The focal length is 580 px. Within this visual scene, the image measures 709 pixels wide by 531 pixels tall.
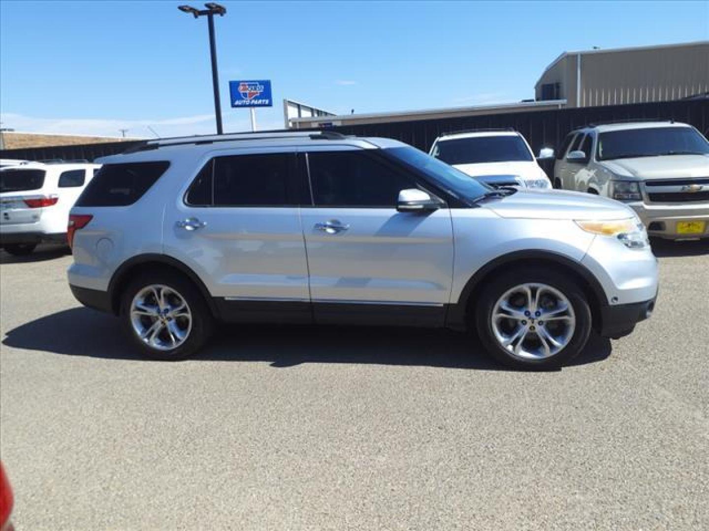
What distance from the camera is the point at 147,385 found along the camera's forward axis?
4.45m

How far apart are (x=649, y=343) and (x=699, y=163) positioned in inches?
174

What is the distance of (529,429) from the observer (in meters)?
3.39

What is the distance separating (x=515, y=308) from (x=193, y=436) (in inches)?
94.2

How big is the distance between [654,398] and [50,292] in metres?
7.51

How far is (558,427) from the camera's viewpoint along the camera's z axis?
340cm

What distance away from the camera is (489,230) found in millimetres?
4203

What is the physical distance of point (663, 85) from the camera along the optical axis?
25.7 metres

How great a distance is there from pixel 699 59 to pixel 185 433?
2852 cm

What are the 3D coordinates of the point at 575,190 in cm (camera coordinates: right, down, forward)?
(363, -124, 957)

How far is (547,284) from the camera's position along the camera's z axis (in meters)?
4.17

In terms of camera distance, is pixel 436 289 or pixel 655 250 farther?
pixel 655 250

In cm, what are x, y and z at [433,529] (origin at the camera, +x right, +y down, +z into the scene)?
(35, 117, 257)

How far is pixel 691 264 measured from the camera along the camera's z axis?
7.34m

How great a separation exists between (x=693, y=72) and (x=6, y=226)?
88.4 ft

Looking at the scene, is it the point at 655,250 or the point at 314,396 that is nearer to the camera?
the point at 314,396

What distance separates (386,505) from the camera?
2.76 metres

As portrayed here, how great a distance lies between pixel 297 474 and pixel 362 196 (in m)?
2.20

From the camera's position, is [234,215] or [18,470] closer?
[18,470]

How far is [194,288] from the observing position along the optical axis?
487 centimetres

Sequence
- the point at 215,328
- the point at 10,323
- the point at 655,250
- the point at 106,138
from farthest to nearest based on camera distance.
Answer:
the point at 106,138 → the point at 655,250 → the point at 10,323 → the point at 215,328

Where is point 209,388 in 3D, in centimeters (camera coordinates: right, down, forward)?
(-108, 91, 432)

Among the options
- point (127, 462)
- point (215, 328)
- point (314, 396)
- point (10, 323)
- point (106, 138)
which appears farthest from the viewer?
point (106, 138)
